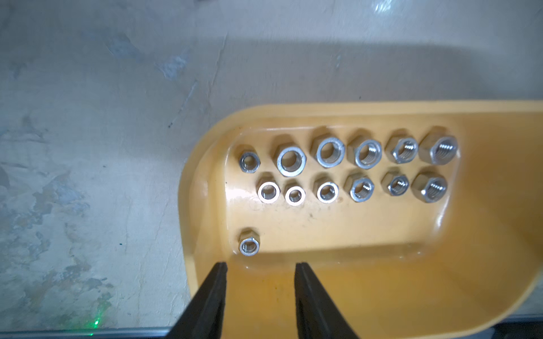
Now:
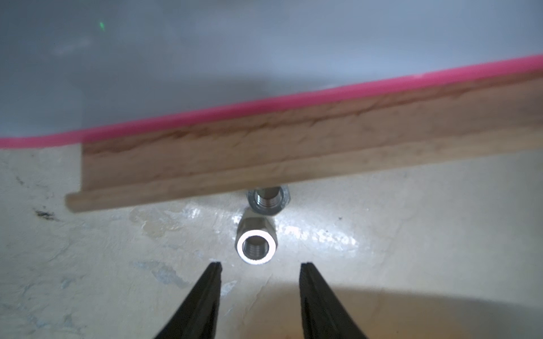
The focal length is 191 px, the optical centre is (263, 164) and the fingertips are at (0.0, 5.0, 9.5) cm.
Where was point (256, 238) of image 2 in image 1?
out of view
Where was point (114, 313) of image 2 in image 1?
[75, 107]
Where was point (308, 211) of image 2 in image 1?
out of view
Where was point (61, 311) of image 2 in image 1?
[17, 111]
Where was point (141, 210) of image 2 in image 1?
out of view
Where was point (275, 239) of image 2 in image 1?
out of view
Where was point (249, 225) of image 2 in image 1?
out of view
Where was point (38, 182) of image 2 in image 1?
out of view
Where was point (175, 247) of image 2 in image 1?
[125, 6]
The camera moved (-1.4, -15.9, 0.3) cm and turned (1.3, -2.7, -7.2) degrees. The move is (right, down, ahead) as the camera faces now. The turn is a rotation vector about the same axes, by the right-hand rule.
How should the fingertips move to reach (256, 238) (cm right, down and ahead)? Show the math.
Same point in image 1: out of view, so can't triangulate
Estimated depth ≈ 12.2 cm
Right of the camera ≈ -0.5 cm
Down from the camera ≈ 4.4 cm
From the fingertips = (right, down, depth) − fingertips = (-0.5, 4.4, 12.2) − (0.0, 5.0, 9.5) = (-0.5, -0.6, 2.7) cm
If I closed now, would that point be between the fingertips? no
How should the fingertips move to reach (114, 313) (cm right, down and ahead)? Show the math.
Same point in image 1: (75, 107)
Lens distortion: small
Without the rotation = (75, 107) rotated by (-1.3, 2.7, 7.2) degrees = (101, 93)
Parallax in y = 93 − 313 = -220 px
Pixels from centre = 93 − 164 = -71 px
Depth = (focal length × move down − pixels from centre × move ahead) / parallax = (191 × (-15.9) − (-71) × 0.3) / (-220) = (-3036.9 − (-21.3)) / (-220) = -3015.6 / (-220) = 13.7 cm
Right of the camera ≈ -10.7 cm
Down from the camera ≈ 10.1 cm
From the fingertips = (right, down, depth) − fingertips = (-10.7, 10.1, 13.7) − (0.0, 5.0, 9.5) = (-10.7, 5.1, 4.2) cm
If I closed now, would that point be between the fingertips? no
